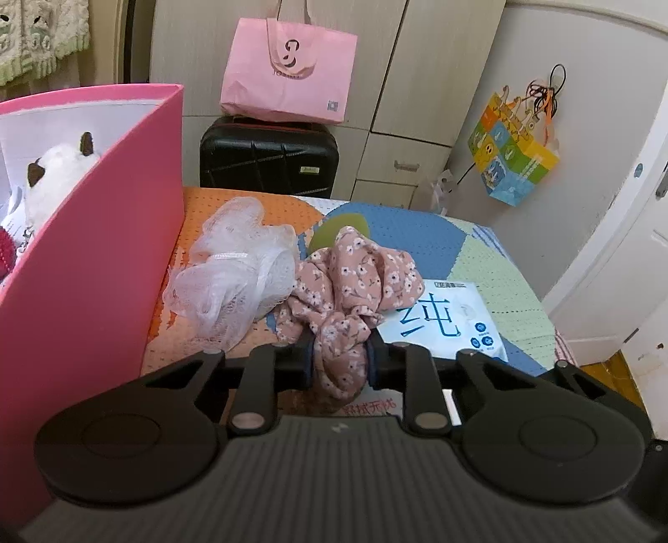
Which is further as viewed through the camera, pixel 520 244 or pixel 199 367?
pixel 520 244

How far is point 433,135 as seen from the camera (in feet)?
3.284

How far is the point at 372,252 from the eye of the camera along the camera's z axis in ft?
0.498

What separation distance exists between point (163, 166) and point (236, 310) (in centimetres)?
9.4

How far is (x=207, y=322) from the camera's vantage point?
141 mm

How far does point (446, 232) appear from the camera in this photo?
0.312 metres

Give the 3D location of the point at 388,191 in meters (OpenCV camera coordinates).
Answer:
(0.190, -0.249, 1.139)

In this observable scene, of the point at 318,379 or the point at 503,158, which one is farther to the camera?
the point at 503,158

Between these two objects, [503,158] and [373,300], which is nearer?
[373,300]

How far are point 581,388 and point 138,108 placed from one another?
313mm

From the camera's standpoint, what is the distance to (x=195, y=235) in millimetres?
219

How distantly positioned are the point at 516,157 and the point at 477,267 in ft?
1.707

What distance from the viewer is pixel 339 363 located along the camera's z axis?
119mm

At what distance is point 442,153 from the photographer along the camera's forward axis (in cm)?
106.5

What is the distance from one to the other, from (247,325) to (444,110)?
3.399ft

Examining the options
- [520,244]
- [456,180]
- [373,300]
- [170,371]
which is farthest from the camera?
[456,180]

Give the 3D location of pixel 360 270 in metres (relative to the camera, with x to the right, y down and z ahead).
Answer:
(0.011, 0.006, 0.145)

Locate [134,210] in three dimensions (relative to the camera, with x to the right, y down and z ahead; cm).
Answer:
(-9.3, -2.2, 12.0)

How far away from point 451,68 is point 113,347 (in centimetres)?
108.2

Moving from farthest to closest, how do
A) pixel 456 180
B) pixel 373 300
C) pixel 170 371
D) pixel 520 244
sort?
pixel 456 180, pixel 520 244, pixel 373 300, pixel 170 371

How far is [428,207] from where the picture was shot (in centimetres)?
108.4

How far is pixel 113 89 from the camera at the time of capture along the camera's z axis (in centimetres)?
14.5

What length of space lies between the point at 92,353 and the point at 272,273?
0.299 ft
